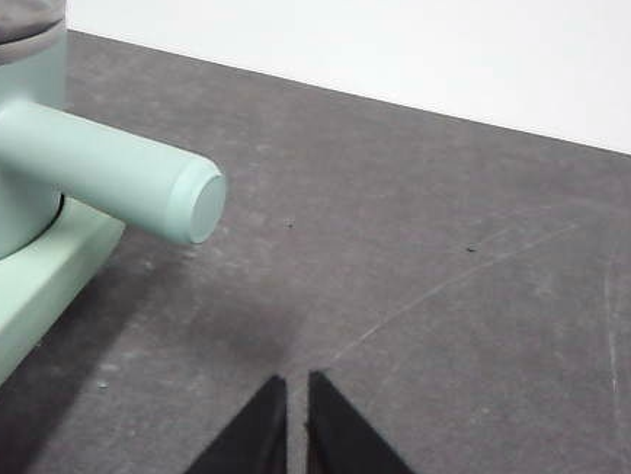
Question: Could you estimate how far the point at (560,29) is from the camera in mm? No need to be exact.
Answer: About 667 mm from the camera.

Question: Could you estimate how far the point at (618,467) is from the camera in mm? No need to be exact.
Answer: About 309 mm from the camera.

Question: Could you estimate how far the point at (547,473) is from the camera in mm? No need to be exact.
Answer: About 298 mm from the camera.

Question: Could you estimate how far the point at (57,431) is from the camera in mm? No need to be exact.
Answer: About 264 mm from the camera.

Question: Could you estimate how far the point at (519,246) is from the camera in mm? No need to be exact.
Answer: About 483 mm from the camera.

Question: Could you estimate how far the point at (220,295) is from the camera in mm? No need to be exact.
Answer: About 363 mm from the camera.

